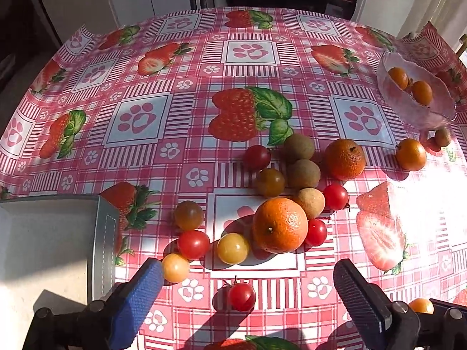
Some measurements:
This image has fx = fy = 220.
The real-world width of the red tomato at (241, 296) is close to 20 millimetres.
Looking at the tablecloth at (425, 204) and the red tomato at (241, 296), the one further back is the tablecloth.
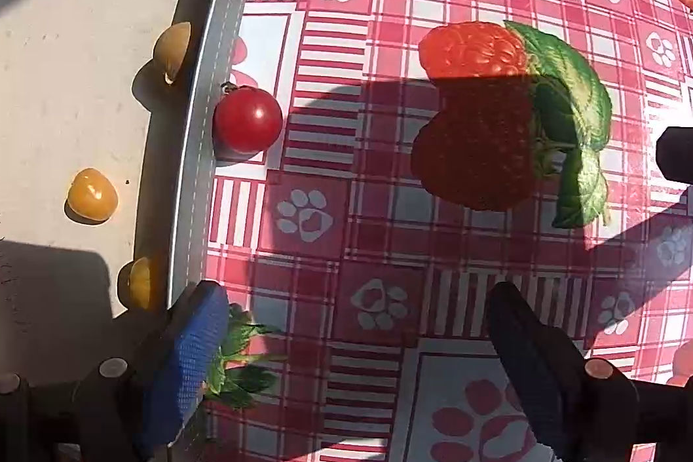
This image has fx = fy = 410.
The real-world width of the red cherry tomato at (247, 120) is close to 25 millimetres.
